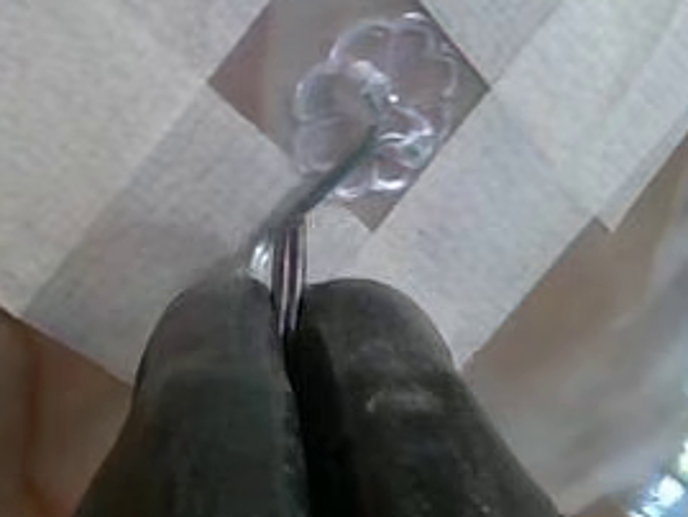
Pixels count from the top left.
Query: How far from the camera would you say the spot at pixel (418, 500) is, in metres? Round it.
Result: That's 0.06 metres.
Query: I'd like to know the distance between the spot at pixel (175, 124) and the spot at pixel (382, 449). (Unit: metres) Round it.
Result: roughly 0.05 metres
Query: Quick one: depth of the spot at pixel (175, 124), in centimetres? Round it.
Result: Roughly 11 centimetres.
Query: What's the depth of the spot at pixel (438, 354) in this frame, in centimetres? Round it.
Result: Maybe 9 centimetres.
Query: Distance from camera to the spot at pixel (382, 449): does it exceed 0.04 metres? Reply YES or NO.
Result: YES.
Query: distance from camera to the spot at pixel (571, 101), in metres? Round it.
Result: Estimated at 0.14 metres.
